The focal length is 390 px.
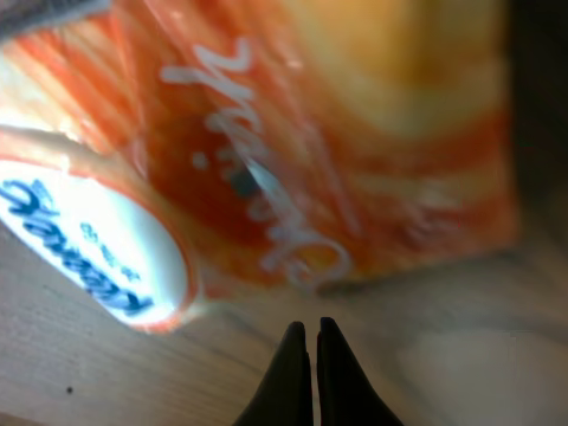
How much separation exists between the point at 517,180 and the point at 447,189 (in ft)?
0.05

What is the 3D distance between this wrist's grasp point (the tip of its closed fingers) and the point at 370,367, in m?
0.05

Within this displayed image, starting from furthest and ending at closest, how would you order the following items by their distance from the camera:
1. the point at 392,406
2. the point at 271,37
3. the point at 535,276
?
the point at 392,406 → the point at 535,276 → the point at 271,37

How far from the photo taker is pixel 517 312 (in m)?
0.11

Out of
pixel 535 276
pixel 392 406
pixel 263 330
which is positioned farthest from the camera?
pixel 392 406

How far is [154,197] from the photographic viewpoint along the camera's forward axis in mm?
84

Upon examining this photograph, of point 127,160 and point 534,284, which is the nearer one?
point 127,160

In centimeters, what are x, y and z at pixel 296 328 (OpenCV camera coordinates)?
(0.3, 2.6, 8.7)

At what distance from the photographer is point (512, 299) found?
0.11m

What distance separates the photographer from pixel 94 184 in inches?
3.22

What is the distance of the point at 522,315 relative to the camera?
0.361 feet

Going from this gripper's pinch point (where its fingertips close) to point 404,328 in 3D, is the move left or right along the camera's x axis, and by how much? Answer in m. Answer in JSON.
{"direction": "right", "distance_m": 0.032}

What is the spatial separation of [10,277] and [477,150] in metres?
0.13

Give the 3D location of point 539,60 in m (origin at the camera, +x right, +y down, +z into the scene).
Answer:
(0.046, -0.028, 0.067)

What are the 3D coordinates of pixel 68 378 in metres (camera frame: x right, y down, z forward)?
(-0.079, 0.061, 0.144)

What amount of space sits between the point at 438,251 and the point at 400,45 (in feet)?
0.17

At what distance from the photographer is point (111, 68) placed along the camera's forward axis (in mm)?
71

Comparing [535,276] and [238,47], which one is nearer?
[238,47]

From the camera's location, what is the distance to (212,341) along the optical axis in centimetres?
12.5

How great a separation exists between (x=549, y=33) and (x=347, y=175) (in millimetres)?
44

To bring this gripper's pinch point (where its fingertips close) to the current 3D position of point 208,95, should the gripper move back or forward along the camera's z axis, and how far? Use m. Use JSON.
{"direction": "back", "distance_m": 0.022}

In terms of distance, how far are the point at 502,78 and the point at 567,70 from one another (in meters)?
0.01

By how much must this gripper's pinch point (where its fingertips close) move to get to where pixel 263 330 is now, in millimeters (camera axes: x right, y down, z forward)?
(-11, 2, 25)

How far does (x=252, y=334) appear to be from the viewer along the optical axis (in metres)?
0.12

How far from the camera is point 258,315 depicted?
0.12 metres

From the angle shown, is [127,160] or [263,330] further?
[263,330]
